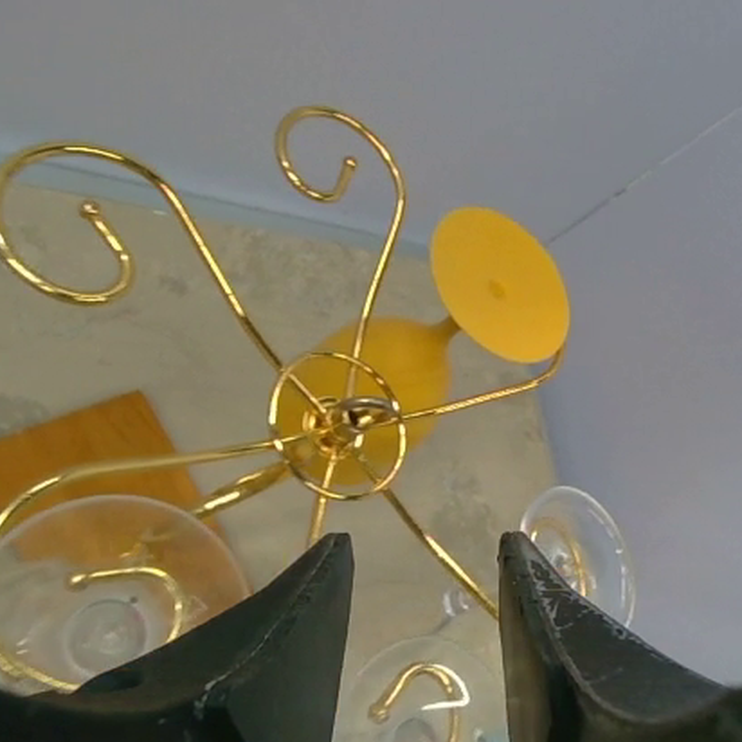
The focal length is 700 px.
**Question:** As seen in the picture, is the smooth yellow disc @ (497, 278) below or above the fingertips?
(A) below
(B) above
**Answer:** B

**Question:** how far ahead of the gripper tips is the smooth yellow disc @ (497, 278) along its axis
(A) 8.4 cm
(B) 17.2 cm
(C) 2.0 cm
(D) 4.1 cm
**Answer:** B

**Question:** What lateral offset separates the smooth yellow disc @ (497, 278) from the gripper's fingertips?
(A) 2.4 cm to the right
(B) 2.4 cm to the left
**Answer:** A

